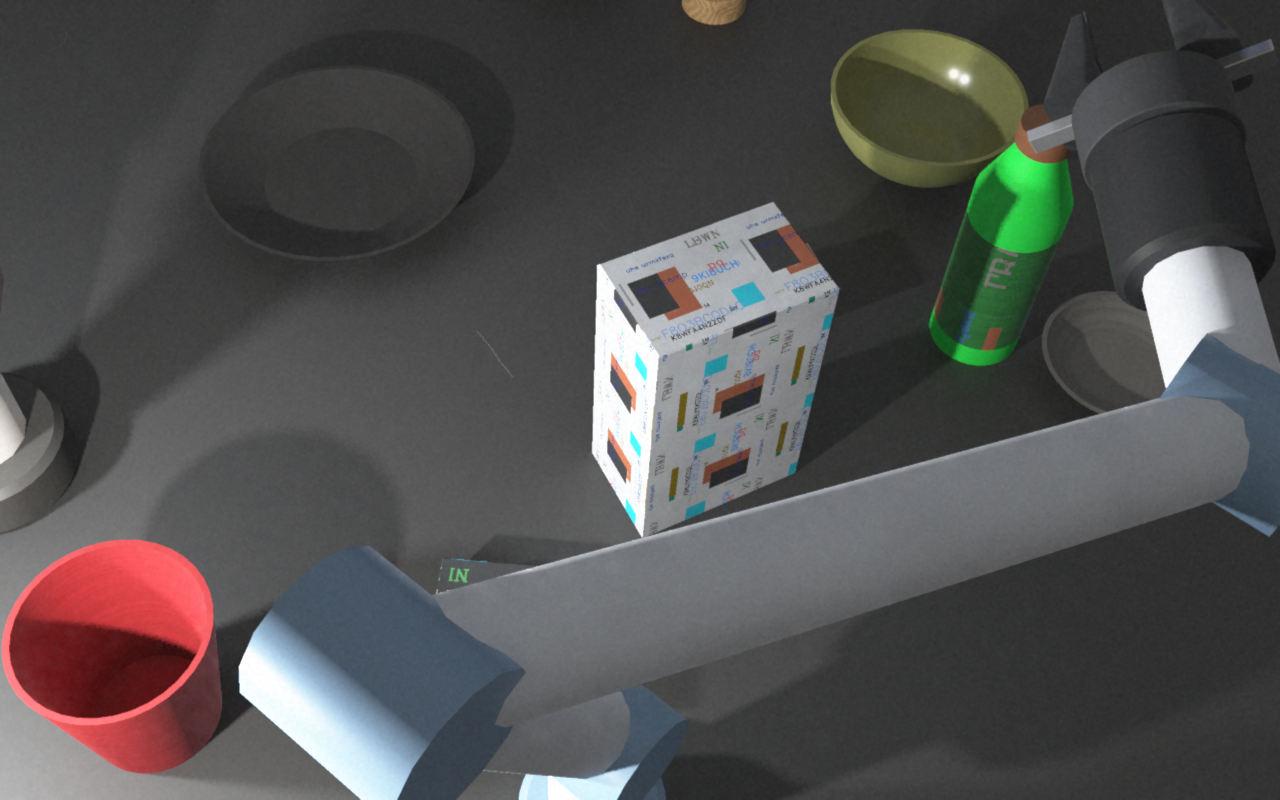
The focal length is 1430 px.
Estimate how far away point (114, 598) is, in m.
0.69
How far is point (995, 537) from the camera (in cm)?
44.8
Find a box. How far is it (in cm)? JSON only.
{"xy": [707, 364], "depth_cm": 67.1}
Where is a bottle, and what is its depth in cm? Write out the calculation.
Location: (1003, 249)
Edge pixels: (964, 217), (1053, 254)
Size in pixels = sqrt((1053 - 964)^2 + (254 - 217)^2) = 96 px
Real size ≈ 5.2 cm
Depth = focal length * real size / size in pixels = 1430 * 5.2 / 96 = 77.5 cm
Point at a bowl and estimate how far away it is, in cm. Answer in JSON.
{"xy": [926, 106], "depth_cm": 97.7}
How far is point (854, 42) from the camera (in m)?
1.02
